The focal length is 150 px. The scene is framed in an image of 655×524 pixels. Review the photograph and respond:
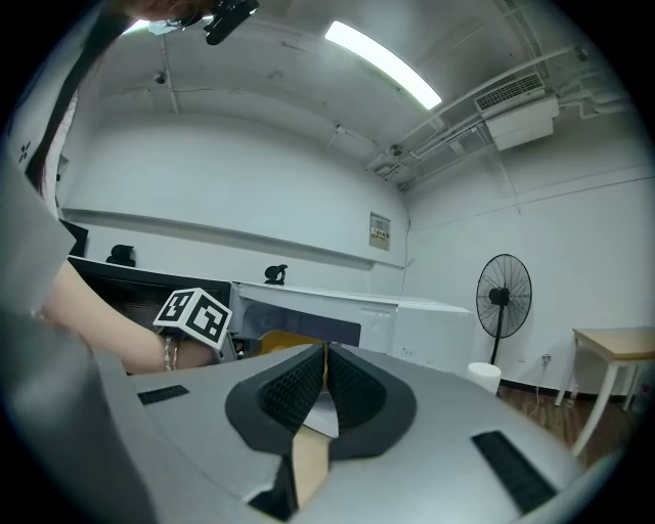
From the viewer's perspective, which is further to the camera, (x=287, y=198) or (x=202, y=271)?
(x=287, y=198)

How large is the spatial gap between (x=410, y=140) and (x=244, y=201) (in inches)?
96.79

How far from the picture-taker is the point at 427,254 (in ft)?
7.319

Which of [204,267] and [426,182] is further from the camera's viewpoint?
[426,182]

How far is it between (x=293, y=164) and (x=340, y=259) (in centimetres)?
142.9

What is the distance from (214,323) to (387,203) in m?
2.836

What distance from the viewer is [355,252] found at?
2.110 meters

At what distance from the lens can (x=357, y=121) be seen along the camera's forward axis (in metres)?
1.690

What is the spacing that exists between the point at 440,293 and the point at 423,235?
98.7 centimetres

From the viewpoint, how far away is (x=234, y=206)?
4.774 ft

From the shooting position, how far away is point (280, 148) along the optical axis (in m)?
1.706

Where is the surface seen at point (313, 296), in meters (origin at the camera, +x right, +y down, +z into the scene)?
(-0.021, 0.047, 0.215)

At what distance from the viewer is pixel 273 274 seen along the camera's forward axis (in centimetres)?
143.5

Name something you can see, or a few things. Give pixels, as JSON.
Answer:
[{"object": "microwave", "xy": [409, 321]}]

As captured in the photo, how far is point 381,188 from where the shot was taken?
245.2 centimetres

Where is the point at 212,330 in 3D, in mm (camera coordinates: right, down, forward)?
(-167, 97, 180)

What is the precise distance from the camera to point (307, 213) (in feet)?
5.995

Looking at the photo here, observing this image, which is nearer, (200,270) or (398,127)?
(200,270)
